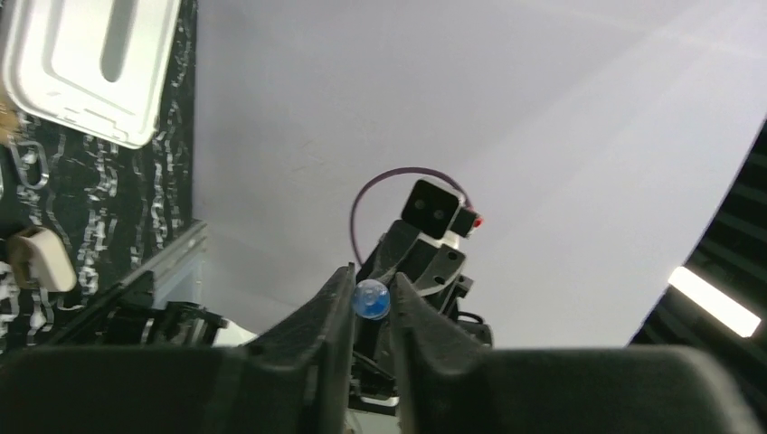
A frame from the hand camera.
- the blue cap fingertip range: 0.023 meters.
